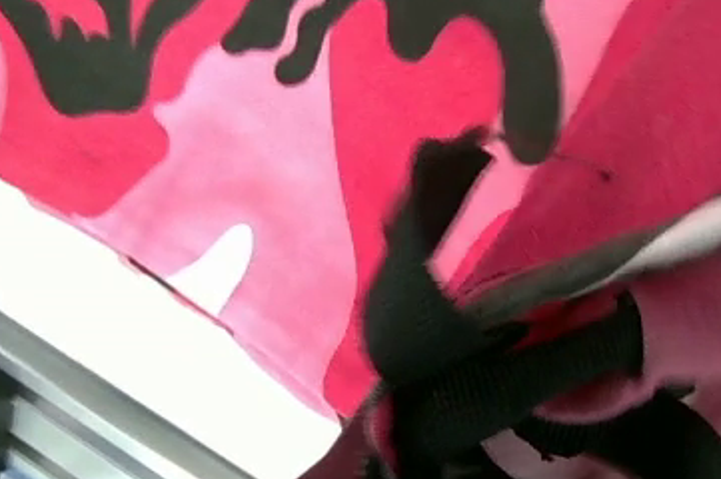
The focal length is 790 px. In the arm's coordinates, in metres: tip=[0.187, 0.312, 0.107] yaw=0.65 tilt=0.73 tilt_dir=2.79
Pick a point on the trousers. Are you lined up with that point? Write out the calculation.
Trousers: pixel (280, 142)
Spot straight below the gripper: (525, 322)
Error right in the image ≈ -0.081 m
Error up in the image ≈ 0.044 m
Image right, in the arm's axes = (cos(yaw), sin(yaw)) = (cos(0.65), sin(0.65)) = (0.796, 0.605)
Image up, in the arm's axes = (-sin(yaw), cos(yaw)) = (-0.605, 0.796)
Move = error right × image right + error up × image up = -0.081 × (0.796, 0.605) + 0.044 × (-0.605, 0.796) = (-0.091, -0.014) m
Target = tip + move = (0.187, 0.312) + (-0.091, -0.014) = (0.096, 0.298) m
Length of the move = √((-0.091)² + (-0.014)²) = 0.092 m
Lined up (within 0.02 m)? 0.092 ≥ 0.02, so no
